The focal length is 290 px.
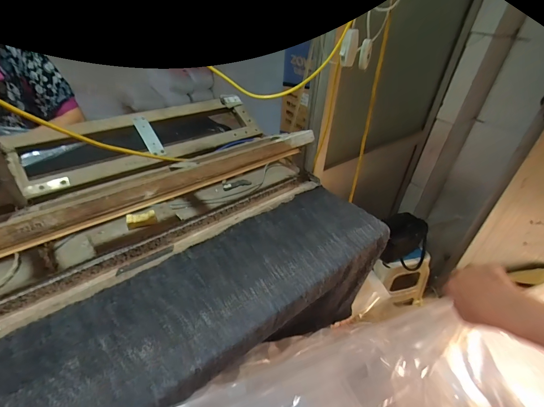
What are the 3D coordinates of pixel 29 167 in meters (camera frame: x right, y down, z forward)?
(-0.591, -0.088, 0.707)

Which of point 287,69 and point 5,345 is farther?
point 287,69

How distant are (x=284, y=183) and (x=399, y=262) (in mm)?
686

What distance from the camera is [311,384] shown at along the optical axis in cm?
48.4

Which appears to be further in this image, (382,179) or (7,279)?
(382,179)

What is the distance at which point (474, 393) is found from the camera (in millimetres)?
709

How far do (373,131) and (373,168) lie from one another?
0.18 meters

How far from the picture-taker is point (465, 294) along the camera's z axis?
42.6 centimetres

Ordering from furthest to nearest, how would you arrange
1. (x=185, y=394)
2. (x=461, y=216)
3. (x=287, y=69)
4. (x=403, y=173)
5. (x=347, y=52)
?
(x=403, y=173) > (x=461, y=216) > (x=287, y=69) > (x=347, y=52) > (x=185, y=394)

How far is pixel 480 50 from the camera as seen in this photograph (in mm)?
1008

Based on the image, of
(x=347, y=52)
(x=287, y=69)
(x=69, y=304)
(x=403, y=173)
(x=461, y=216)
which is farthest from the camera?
(x=403, y=173)

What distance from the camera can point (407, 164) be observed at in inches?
53.84

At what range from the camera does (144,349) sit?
37.3 centimetres

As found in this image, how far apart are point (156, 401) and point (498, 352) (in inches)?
35.58

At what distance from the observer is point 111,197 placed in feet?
1.42

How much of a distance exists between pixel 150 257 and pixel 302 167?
58.8cm

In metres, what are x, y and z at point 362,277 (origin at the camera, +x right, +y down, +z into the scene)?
(0.188, 0.152, 0.599)

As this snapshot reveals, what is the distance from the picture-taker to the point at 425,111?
120.2 cm

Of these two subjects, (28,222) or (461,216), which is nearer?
(28,222)

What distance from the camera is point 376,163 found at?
143.9 centimetres

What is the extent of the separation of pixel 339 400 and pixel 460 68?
3.844ft

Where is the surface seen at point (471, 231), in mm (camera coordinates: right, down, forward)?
(726, 100, 1055)

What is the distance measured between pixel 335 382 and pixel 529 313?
31.0 cm
